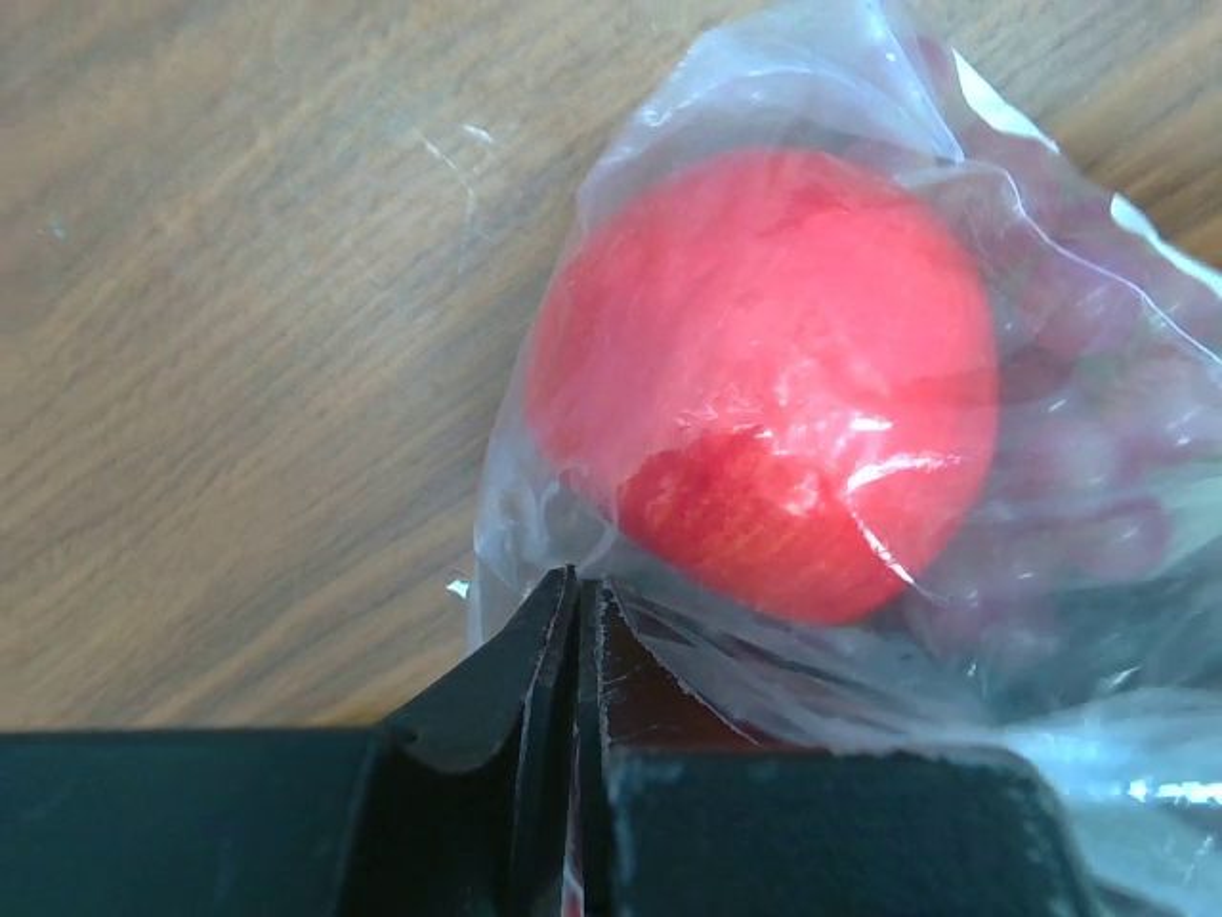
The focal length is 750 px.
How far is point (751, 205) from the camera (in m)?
0.106
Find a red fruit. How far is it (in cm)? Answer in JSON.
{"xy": [760, 371], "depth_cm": 9.9}
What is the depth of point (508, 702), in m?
0.085
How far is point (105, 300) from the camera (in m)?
0.165
